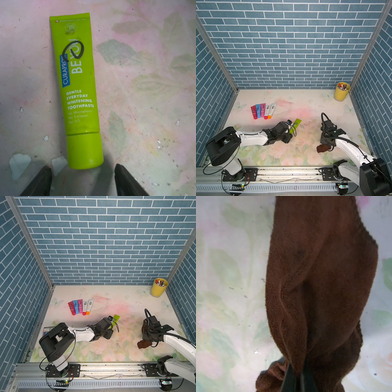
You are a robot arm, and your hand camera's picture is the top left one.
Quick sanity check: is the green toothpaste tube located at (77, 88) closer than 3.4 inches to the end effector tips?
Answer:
yes
